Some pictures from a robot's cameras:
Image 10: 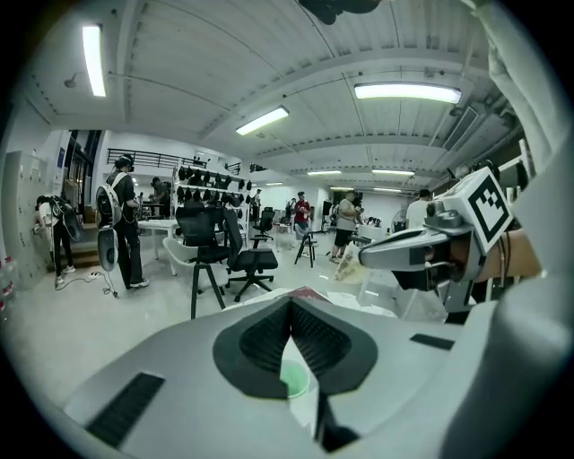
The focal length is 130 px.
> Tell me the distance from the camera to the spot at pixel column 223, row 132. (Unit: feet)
8.8 feet
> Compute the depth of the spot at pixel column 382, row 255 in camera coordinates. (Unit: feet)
0.4 feet
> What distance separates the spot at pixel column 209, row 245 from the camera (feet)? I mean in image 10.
6.0 feet
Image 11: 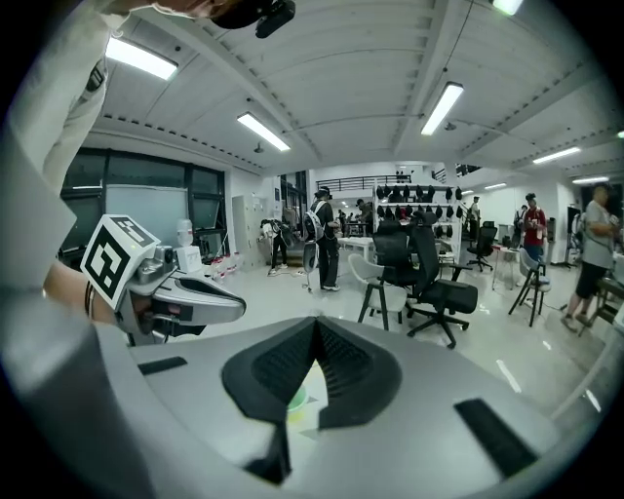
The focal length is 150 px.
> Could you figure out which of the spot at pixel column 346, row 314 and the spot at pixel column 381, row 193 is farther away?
The spot at pixel column 381, row 193
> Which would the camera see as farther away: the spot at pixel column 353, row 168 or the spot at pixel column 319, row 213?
The spot at pixel column 353, row 168
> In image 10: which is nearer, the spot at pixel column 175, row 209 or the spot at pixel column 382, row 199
The spot at pixel column 175, row 209
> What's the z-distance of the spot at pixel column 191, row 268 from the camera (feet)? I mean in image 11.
6.4 feet
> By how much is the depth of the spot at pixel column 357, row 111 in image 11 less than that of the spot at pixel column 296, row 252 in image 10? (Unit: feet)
5.1 feet
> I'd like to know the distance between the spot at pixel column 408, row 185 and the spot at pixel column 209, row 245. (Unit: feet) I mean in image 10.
20.7 feet
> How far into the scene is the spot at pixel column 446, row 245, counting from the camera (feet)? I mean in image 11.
8.2 feet
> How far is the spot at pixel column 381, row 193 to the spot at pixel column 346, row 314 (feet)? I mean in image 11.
8.1 feet
